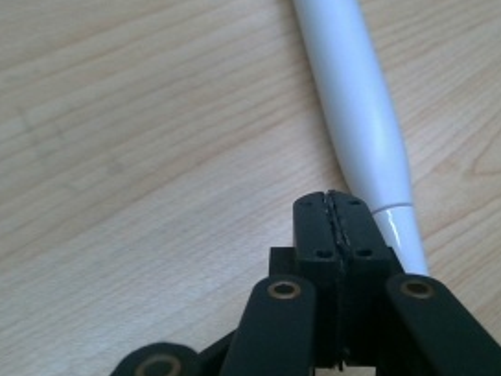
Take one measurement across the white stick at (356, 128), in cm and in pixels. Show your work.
Physical size ≈ 2.3 cm
Endpoints: (330, 136), (394, 117)
Size in the image = sqrt((394 - 330)^2 + (136 - 117)^2) = 67 px
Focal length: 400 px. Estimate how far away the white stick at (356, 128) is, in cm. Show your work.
Depth = focal length * physical size / size in the image = 400 * 2.3 / 67 = 13.7 cm
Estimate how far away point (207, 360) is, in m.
0.06
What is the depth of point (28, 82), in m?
0.15
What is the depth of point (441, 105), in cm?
16.8
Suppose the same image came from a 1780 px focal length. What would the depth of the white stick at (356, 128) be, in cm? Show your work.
Depth = focal length * physical size / size in the image = 1780 * 2.3 / 67 = 61.1 cm
